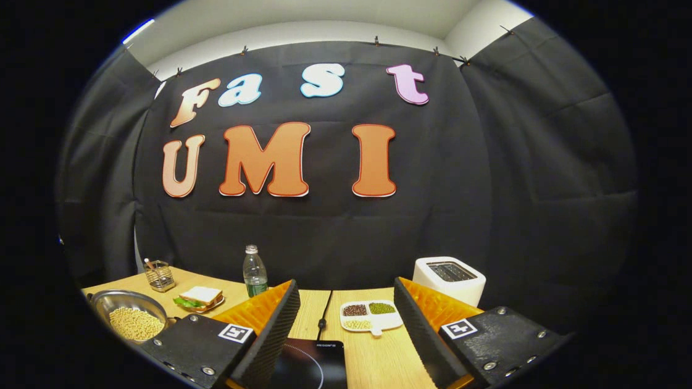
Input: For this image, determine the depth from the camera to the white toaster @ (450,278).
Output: 31.7 centimetres.
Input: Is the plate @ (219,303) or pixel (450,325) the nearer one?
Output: Pixel (450,325).
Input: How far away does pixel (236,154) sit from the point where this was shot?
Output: 66.4 centimetres.
